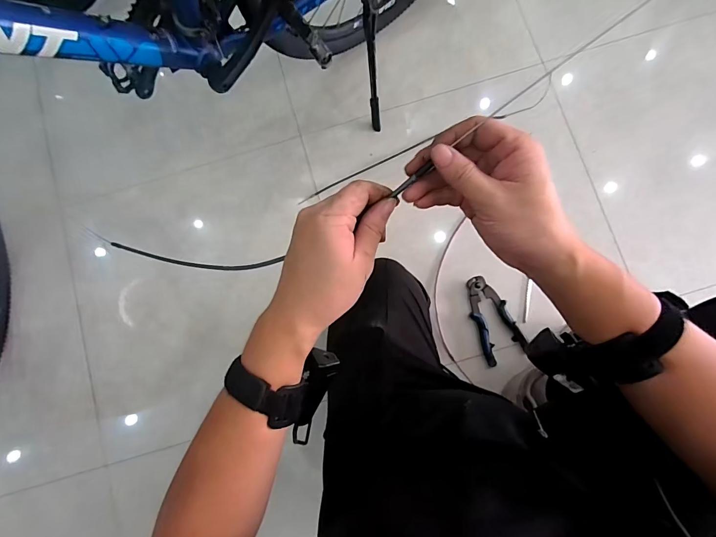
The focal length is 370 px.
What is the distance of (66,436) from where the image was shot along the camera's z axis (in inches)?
32.62

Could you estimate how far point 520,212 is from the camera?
25.8 cm

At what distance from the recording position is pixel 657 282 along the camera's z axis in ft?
2.667

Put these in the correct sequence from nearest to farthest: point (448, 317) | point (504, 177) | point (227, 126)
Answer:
point (504, 177) < point (448, 317) < point (227, 126)

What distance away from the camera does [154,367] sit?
83.7 cm

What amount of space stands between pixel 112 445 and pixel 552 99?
4.157 feet

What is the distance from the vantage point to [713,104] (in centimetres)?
86.1

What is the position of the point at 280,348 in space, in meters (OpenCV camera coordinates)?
(-0.060, 0.063, 0.285)

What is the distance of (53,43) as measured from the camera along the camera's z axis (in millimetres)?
426

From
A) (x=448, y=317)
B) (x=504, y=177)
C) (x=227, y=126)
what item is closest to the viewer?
(x=504, y=177)

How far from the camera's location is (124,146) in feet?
2.991

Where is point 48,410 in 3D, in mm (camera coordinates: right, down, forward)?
(-697, 319, 824)

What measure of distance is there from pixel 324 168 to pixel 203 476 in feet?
2.285

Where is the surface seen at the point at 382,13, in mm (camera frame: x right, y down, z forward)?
(58, -598, 860)

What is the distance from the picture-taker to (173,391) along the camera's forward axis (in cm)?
83.9

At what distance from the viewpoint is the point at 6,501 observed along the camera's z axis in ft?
2.824

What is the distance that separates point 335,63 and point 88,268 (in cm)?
75.9

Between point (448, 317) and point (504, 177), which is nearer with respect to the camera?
point (504, 177)

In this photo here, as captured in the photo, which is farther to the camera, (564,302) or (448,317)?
(448,317)

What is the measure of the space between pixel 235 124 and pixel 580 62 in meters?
0.816

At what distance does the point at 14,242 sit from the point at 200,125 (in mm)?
514

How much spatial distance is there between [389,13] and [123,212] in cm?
77.6

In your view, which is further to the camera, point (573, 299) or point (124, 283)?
point (124, 283)
